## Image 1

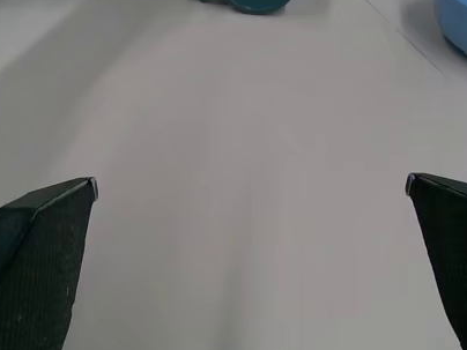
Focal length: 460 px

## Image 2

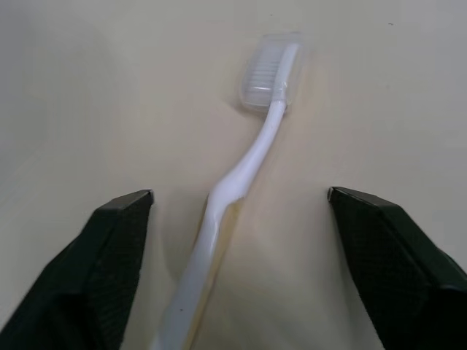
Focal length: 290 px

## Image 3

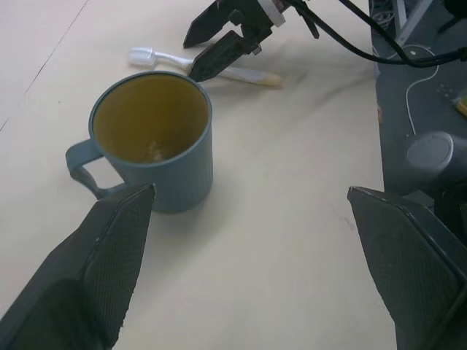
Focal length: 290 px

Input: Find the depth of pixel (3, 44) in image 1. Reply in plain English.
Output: 35.2 centimeters, roughly.
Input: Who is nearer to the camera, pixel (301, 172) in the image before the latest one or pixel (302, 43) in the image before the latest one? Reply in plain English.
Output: Pixel (301, 172) in the image before the latest one sits closer.
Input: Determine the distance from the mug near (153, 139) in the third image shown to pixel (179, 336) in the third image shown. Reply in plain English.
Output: Approximately 15.4 centimeters.
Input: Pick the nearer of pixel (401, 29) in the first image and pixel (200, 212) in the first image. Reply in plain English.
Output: I'd say pixel (200, 212) in the first image.
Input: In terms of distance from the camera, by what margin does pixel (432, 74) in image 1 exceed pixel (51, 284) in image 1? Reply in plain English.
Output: Something like 28.3 centimeters.
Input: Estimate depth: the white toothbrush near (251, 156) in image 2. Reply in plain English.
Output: The depth is 9.6 centimeters.
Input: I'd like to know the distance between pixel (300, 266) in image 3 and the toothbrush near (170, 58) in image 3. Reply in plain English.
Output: Roughly 27.4 centimeters in a straight line.
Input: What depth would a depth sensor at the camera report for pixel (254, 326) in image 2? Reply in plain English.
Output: About 8.5 centimeters from the camera.
